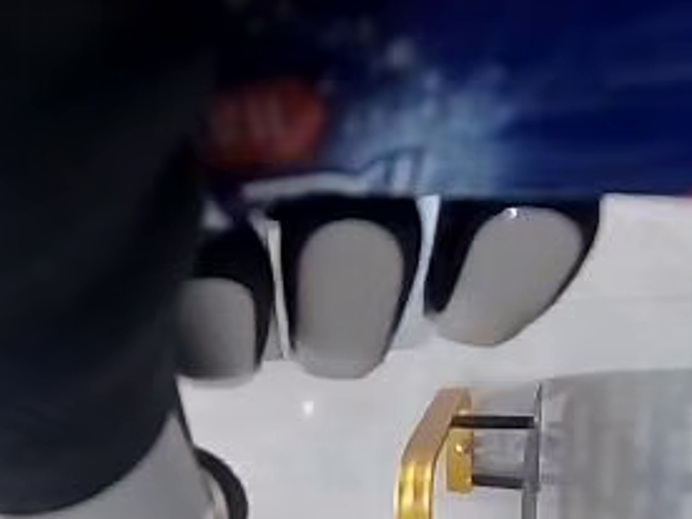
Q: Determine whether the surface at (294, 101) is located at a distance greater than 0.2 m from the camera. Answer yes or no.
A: no
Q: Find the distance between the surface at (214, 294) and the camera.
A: About 0.112 m.
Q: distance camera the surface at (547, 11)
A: I'd estimate 0.080 m.
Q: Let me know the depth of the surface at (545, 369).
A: Depth: 0.357 m.
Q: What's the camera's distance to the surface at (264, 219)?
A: About 0.110 m.
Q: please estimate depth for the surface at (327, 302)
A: 0.118 m or so.
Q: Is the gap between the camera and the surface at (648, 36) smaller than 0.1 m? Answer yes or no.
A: yes
